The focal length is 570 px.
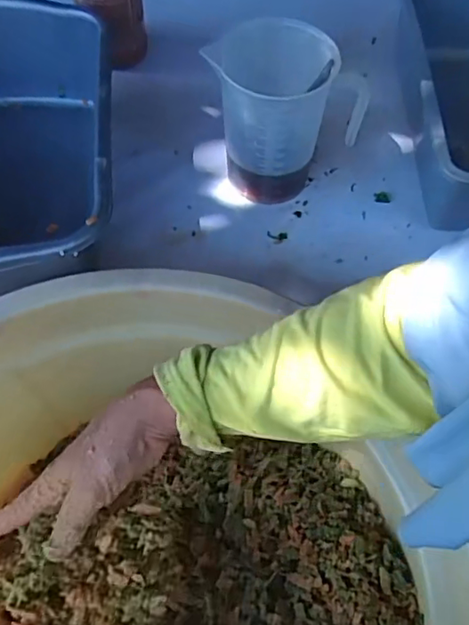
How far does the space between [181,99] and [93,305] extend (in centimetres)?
33.7

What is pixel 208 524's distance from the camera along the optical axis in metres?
0.56

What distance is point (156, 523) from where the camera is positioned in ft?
1.37

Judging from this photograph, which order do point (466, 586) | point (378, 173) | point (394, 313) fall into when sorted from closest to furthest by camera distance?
point (394, 313) → point (466, 586) → point (378, 173)

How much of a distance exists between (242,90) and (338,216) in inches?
7.45

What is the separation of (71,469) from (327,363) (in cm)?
18.9

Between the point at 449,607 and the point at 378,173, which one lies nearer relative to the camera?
the point at 449,607

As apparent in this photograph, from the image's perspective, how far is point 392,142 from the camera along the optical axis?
27.34 inches

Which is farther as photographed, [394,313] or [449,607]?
[449,607]

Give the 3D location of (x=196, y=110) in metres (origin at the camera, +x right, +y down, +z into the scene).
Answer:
(-0.047, -0.255, 0.724)

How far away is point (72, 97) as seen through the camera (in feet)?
2.31

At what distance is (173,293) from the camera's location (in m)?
0.53

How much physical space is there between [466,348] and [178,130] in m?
0.50

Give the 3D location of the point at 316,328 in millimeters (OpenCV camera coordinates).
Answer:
(54, 10, 371)

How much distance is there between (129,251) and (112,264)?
0.04 metres

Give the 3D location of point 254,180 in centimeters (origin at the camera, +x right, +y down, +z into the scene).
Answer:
(2.2, -14.3, 61.9)

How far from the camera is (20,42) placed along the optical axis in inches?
25.59

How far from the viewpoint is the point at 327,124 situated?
0.70m

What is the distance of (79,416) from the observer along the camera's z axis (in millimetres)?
667

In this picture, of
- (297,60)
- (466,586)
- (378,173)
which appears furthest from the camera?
(378,173)

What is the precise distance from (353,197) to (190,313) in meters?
0.24

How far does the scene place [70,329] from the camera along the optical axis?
0.55 meters
